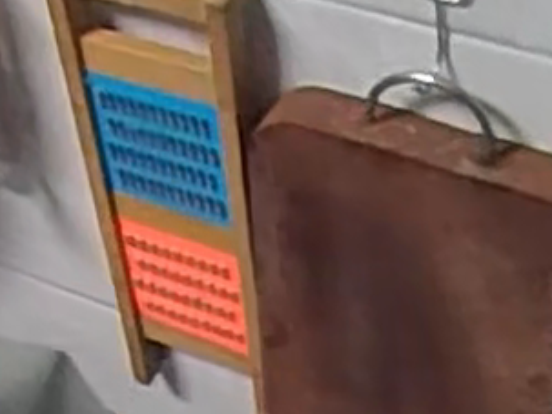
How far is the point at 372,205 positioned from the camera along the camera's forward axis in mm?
628

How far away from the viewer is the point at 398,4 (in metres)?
0.590

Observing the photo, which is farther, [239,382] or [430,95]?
[239,382]

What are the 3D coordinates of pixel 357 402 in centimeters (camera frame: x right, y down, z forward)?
(4.6, 11.0, 75.8)

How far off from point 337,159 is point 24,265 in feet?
1.083

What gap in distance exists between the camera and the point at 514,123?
60.3cm

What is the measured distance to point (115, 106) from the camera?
0.694m

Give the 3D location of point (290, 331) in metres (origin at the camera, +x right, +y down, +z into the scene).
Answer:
(0.008, 0.069, 0.748)

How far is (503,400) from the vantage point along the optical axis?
27.22 inches

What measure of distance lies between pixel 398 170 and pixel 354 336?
5.46 inches

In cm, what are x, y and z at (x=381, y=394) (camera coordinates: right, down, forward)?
(5.8, 10.3, 74.1)

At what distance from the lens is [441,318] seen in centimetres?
66.8

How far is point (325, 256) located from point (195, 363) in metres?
0.215

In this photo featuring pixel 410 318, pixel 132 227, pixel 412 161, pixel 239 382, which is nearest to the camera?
pixel 412 161

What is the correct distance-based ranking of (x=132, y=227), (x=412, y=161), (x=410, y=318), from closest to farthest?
(x=412, y=161) < (x=410, y=318) < (x=132, y=227)

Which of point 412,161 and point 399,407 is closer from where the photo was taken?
point 412,161

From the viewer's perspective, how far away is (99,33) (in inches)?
26.40

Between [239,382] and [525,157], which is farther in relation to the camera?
[239,382]

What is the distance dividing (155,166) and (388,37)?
0.538 ft

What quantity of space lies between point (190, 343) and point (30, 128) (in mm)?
173

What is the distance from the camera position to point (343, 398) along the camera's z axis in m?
0.764

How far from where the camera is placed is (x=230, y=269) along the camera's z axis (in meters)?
0.748

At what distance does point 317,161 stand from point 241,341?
0.680 ft
